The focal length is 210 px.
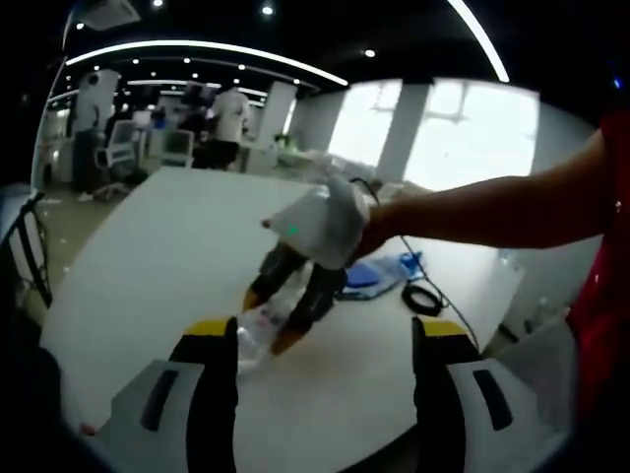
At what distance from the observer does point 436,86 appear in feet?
7.43

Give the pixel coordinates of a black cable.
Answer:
[423,299]

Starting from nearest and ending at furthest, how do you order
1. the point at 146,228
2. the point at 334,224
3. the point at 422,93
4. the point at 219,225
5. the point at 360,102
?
the point at 334,224 < the point at 146,228 < the point at 219,225 < the point at 422,93 < the point at 360,102

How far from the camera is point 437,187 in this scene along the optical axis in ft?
8.10

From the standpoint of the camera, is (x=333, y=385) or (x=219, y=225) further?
(x=219, y=225)

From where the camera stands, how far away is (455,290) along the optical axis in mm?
514

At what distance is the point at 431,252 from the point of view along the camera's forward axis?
2.474 ft

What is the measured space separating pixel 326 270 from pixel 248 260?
240mm

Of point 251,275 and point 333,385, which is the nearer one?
point 333,385

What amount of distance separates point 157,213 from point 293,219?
1.607 feet

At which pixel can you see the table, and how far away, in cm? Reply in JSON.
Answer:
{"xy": [157, 256], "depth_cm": 29.8}

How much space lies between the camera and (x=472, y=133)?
6.347ft

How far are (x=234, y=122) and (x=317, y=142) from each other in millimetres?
3324

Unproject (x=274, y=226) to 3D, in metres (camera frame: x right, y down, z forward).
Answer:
(-0.043, -0.004, 0.178)

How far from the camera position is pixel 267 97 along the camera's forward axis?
4698 millimetres

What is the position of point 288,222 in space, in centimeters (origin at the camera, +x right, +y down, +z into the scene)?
(-2.8, -0.7, 16.9)

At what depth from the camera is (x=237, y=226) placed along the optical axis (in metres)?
0.51

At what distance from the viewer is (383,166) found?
3302 millimetres

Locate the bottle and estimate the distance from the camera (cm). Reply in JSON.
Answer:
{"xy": [258, 330], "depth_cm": 19.2}

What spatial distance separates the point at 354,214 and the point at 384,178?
133.87 inches
